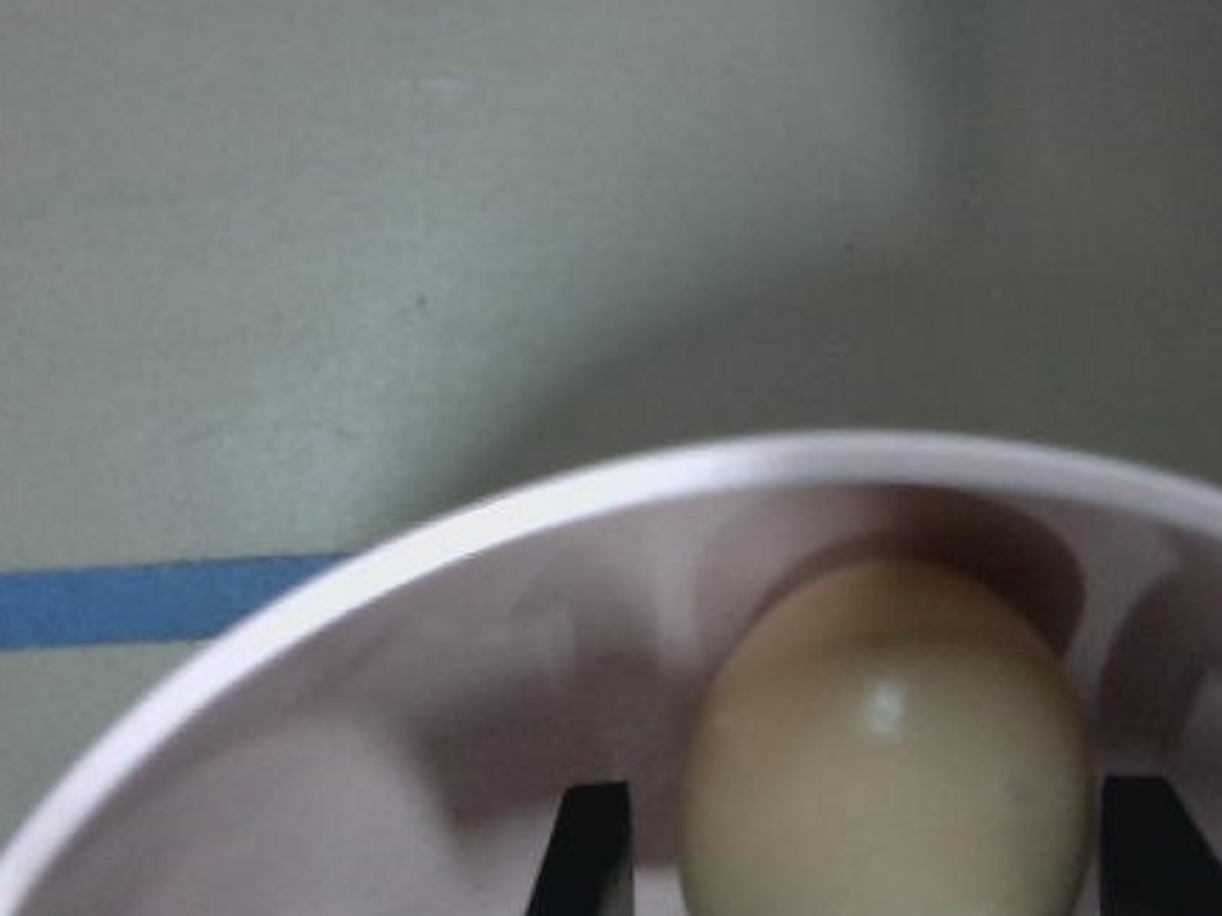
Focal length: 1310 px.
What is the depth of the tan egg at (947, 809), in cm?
13.6
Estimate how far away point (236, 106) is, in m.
0.157
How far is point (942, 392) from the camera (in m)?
0.161
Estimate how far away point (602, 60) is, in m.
0.156
